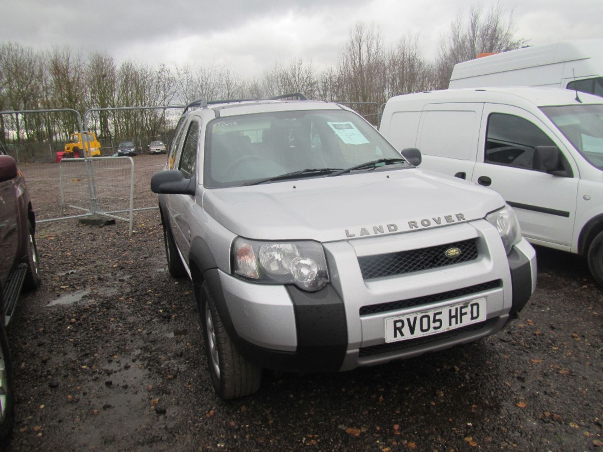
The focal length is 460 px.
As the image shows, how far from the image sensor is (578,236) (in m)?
4.36

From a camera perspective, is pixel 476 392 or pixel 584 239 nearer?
pixel 476 392

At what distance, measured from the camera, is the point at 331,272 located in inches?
87.5

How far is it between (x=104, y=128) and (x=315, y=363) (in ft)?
117

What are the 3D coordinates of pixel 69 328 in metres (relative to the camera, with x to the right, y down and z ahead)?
(-2.00, 0.89, 4.01)

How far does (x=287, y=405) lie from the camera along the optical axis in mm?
2717

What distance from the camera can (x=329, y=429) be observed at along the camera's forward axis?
247cm

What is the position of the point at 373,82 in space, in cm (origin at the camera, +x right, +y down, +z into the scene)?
(414, -823, 2655)

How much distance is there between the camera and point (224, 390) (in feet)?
8.57

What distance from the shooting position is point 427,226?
7.80 ft

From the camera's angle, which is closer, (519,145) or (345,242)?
(345,242)

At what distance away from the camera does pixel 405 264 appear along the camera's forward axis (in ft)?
7.63

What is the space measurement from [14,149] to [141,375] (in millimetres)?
24724

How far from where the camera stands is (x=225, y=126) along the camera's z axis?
354 cm

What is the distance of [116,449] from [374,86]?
86.1ft

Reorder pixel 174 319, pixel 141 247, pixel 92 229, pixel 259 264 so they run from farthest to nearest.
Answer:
pixel 92 229, pixel 141 247, pixel 174 319, pixel 259 264

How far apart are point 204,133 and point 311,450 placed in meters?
2.31

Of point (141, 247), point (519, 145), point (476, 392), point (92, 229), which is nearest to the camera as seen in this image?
point (476, 392)

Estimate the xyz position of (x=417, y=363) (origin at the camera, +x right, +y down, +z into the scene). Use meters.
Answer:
(0.77, 0.91, 3.08)

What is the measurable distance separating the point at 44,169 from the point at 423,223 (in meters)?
27.2

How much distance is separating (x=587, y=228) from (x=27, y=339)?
4.98 m

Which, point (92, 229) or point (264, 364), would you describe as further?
point (92, 229)

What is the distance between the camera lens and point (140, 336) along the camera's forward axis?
379cm
